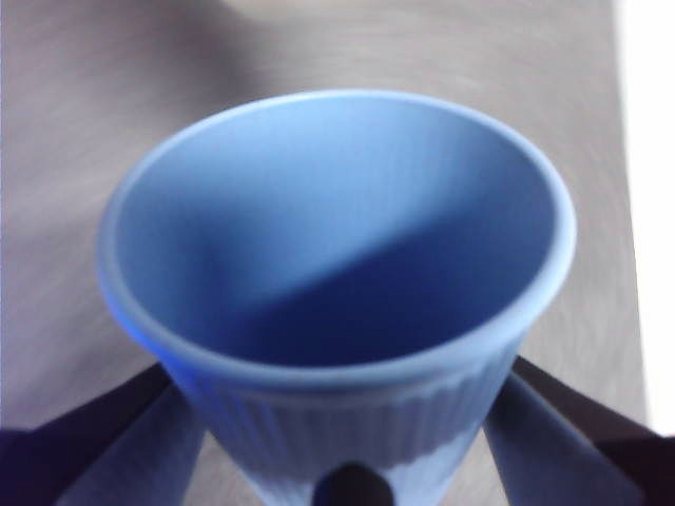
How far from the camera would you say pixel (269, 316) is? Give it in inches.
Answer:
The depth is 5.2 inches.
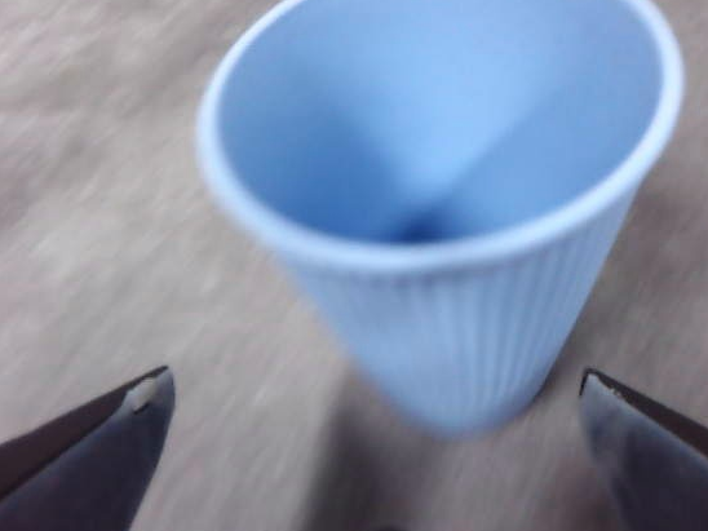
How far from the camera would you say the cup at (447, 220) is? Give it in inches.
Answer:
The depth is 6.8 inches.
